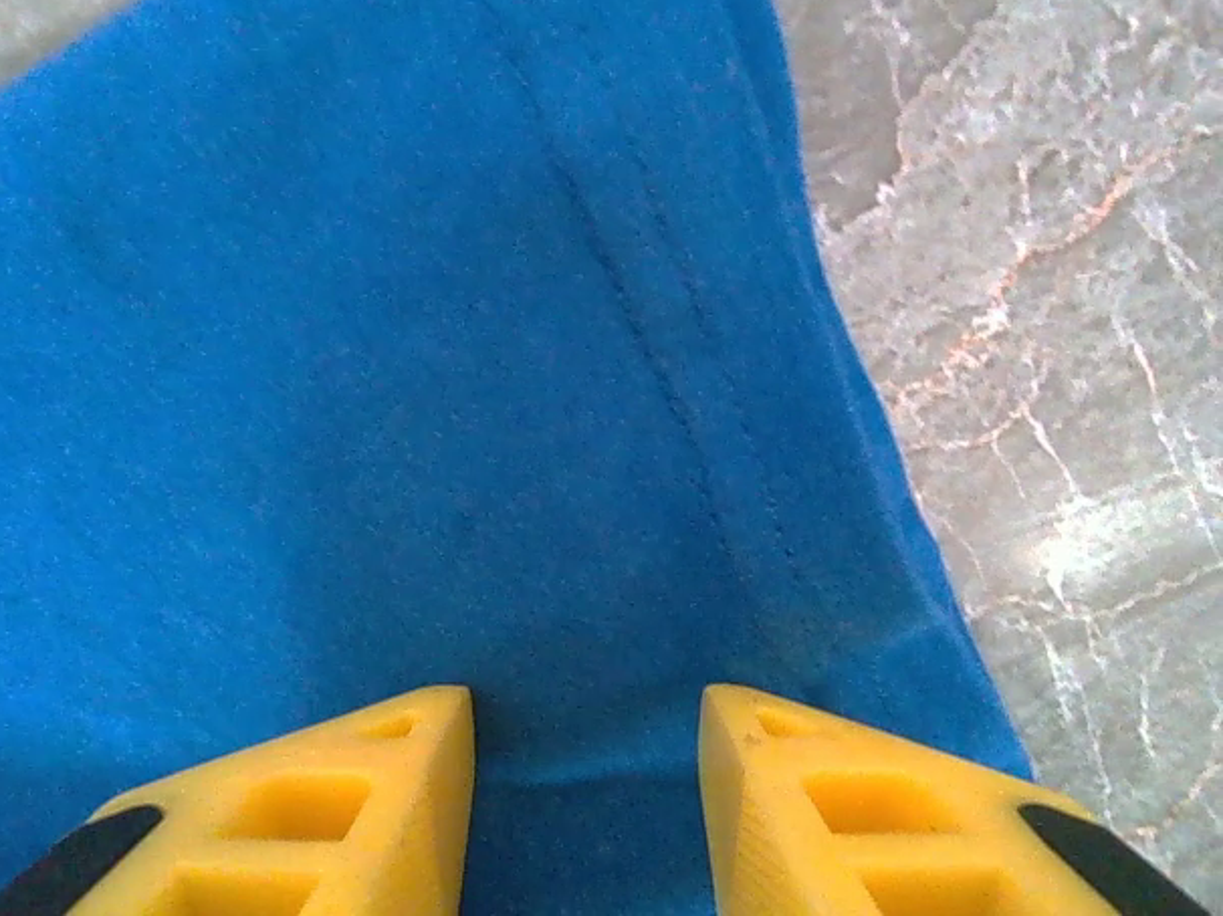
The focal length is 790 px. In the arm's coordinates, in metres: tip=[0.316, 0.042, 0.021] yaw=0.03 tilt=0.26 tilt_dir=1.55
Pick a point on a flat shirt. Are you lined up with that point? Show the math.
Flat shirt: pixel (336, 352)
Where the gripper would land: (588, 708)
Offset right in the image ≈ -0.028 m
Offset up in the image ≈ 0.044 m
Image right, in the arm's axes = (cos(yaw), sin(yaw)) = (cos(0.03), sin(0.03)) = (1.000, 0.030)
Image up, in the arm's axes = (-sin(yaw), cos(yaw)) = (-0.030, 1.000)
Move = offset right × image right + offset up × image up = -0.028 × (1.000, 0.030) + 0.044 × (-0.030, 1.000) = (-0.029, 0.043) m
Goal = tip + move = (0.316, 0.042) + (-0.029, 0.043) = (0.287, 0.085) m
Distance to move = √((-0.029)² + 0.043²) = 0.052 m
Lined up (within 0.02 m)? 0.052 ≥ 0.02, so no
